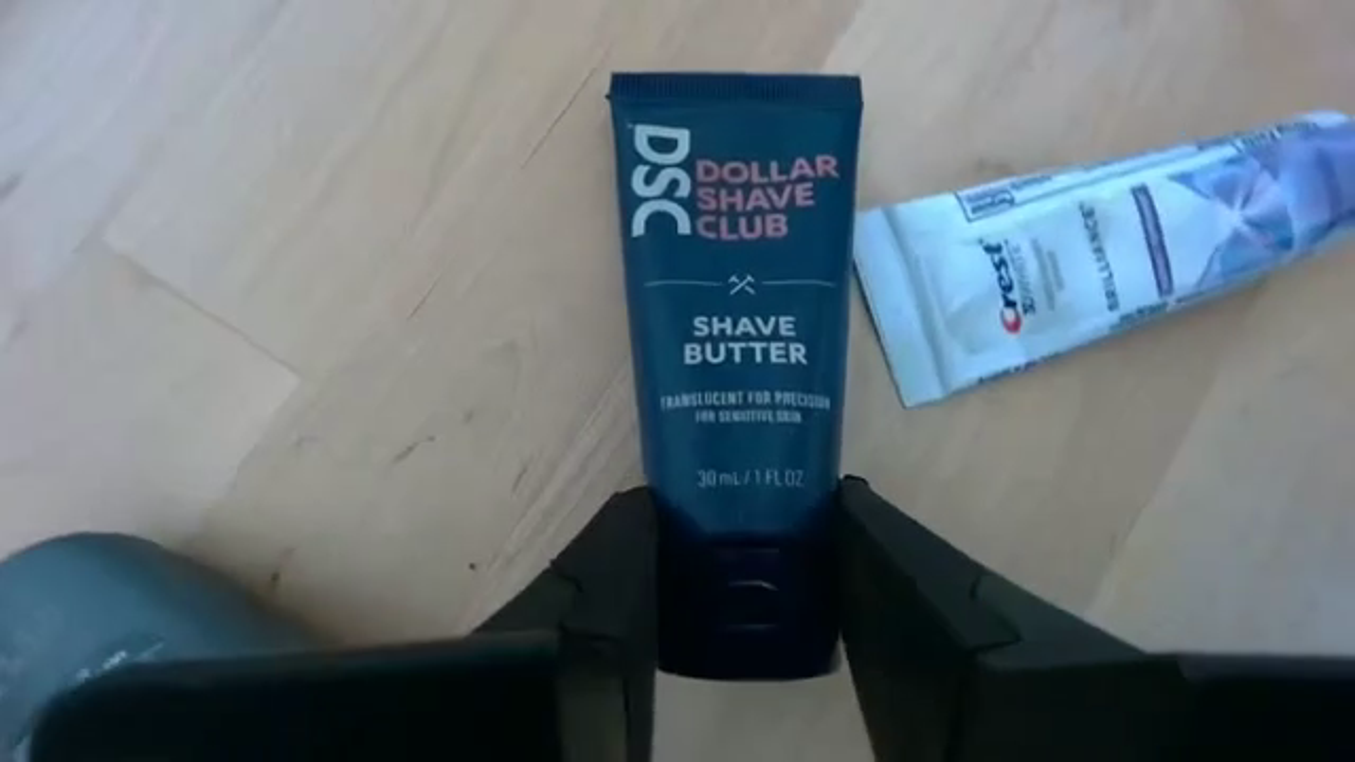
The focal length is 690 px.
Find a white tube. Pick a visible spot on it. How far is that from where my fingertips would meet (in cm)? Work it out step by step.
Where the fingertips would meet: at (746, 507), depth ≈ 11.0 cm
White tube: at (1019, 265), depth ≈ 11.3 cm
Ahead = object depth - fingertip depth = 11.3 - 11.0 = 0.3 cm
Right of the fingertips ≈ 4.6 cm
Down from the fingertips ≈ -3.9 cm
Straight-line distance = √(ahead² + right² + down²) = √(0.3² + 4.6² + (-3.9)²) = 6.0 cm
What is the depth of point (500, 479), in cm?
11.6
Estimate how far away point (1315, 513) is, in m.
0.120
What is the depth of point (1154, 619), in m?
0.117
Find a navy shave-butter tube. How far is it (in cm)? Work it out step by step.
Location: (759, 358)
Opposite edges: (636, 376), (843, 376)
Apparent span = 843 - 636 = 207 px
True span ≈ 3.0 cm
Depth = focal length · true span / apparent span = 690 · 3.0 / 207 = 10.0 cm
